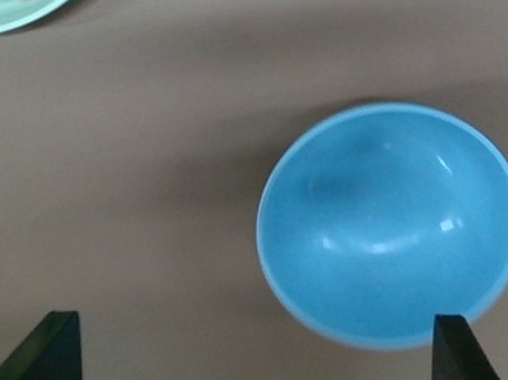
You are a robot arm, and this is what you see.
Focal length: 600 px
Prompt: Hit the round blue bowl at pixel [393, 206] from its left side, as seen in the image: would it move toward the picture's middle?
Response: no

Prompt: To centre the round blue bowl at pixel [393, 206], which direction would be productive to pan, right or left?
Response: right

